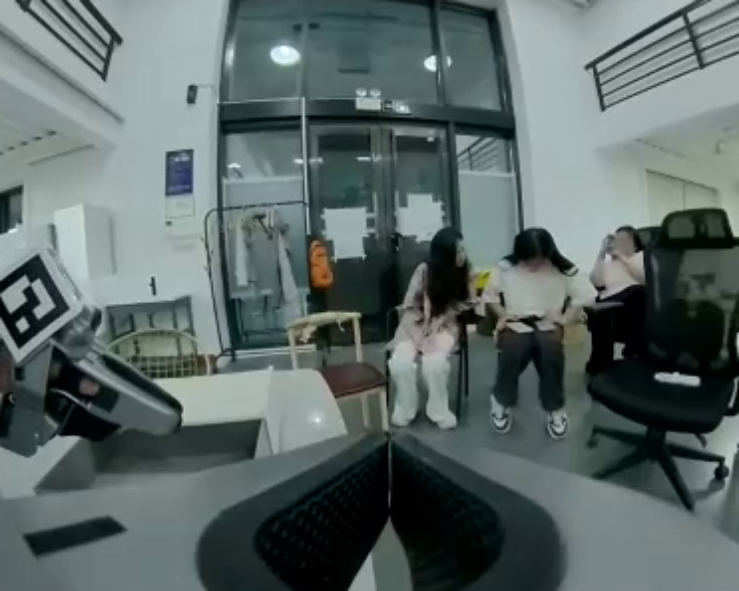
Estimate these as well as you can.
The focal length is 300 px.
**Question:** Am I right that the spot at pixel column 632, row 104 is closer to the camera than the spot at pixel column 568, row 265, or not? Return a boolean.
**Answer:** false

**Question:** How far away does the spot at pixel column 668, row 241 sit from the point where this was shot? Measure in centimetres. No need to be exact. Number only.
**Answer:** 94

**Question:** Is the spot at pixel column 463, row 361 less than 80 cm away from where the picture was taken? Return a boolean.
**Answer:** false

